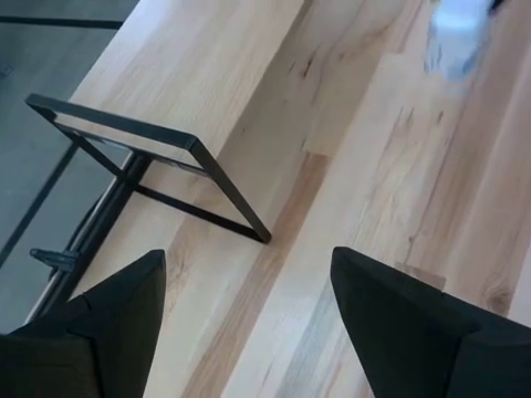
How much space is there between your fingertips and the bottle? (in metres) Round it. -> About 0.29m.
